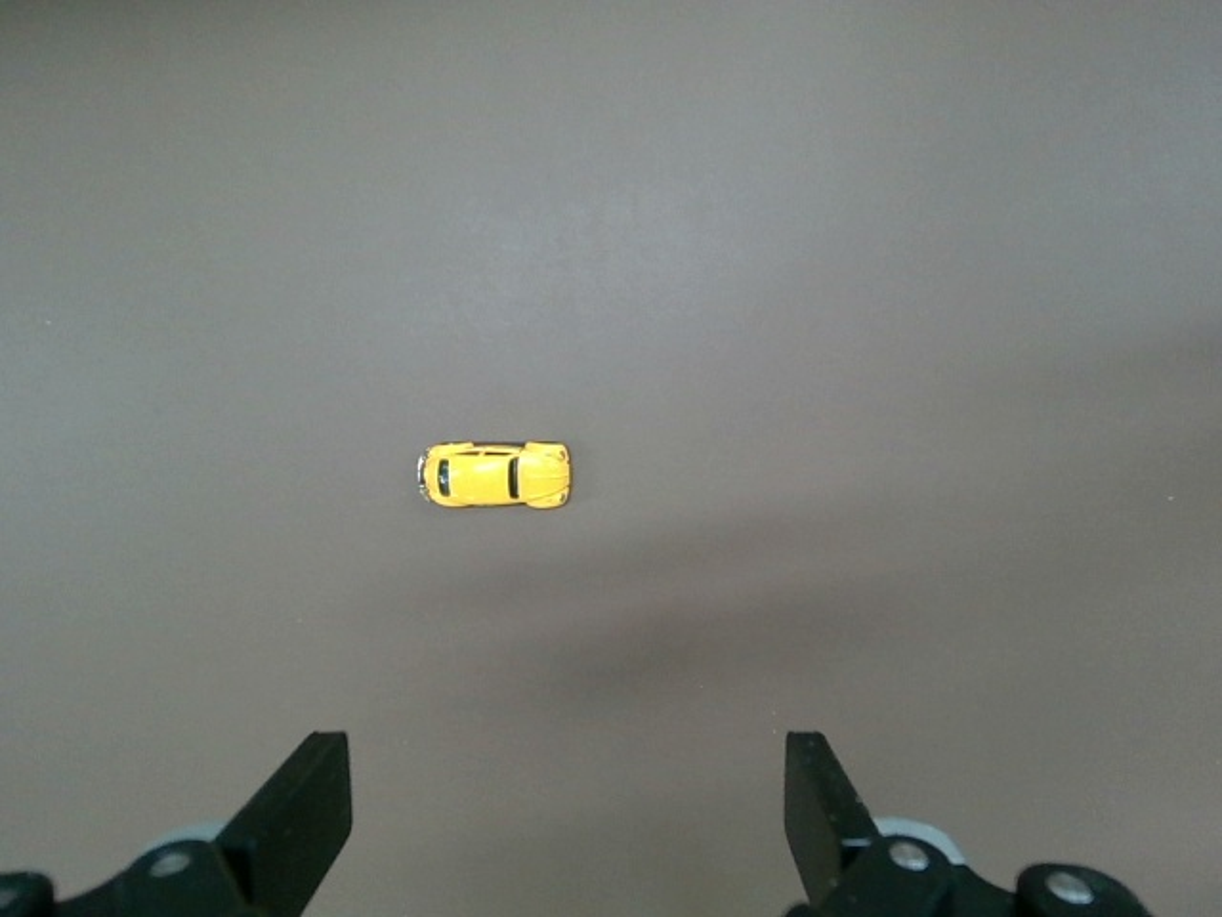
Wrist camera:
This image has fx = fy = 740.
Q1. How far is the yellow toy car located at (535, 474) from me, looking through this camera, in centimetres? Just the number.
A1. 52.4

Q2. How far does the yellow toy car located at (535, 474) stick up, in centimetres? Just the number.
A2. 3.2

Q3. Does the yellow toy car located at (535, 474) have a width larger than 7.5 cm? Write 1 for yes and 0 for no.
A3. 0

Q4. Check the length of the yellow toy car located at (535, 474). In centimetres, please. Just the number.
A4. 11.0

